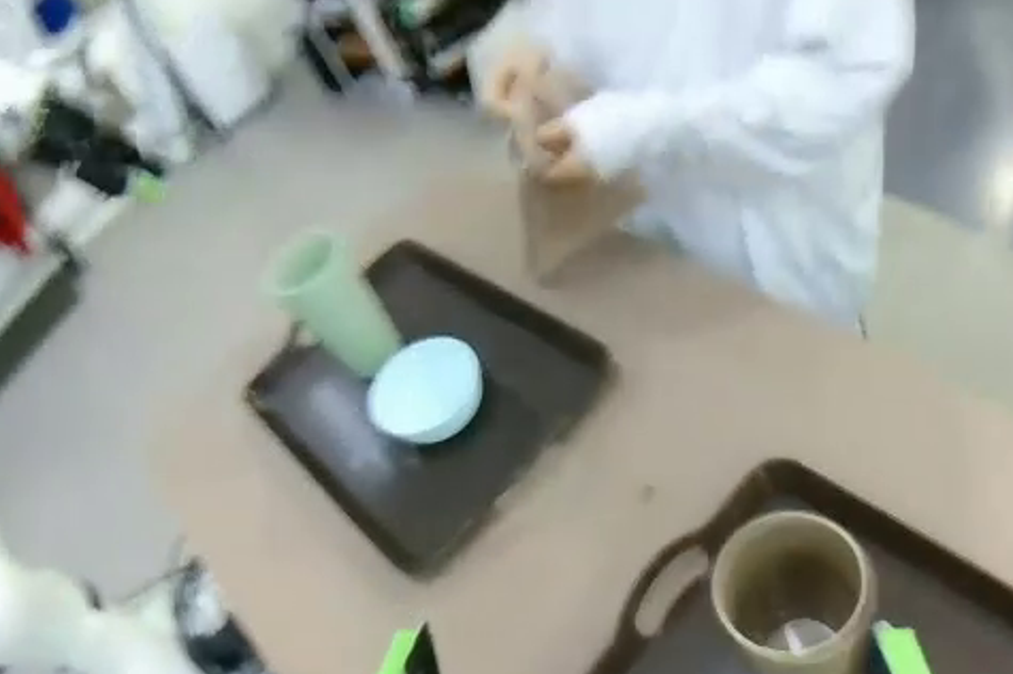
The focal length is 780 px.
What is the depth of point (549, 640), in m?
0.638
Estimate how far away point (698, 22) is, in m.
0.618
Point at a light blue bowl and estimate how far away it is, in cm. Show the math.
Location: (425, 395)
Edges: (387, 433), (471, 349)
Size in pixels = sqrt((471 - 387)^2 + (433 - 349)^2) = 119 px
Actual size: about 12.4 cm
Depth = focal length * actual size / size in pixels = 780 * 12.4 / 119 = 81.3 cm
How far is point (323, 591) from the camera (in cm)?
76.5
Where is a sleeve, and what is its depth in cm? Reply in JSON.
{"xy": [781, 118], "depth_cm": 60.0}
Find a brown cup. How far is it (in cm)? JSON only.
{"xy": [794, 587], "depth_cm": 53.8}
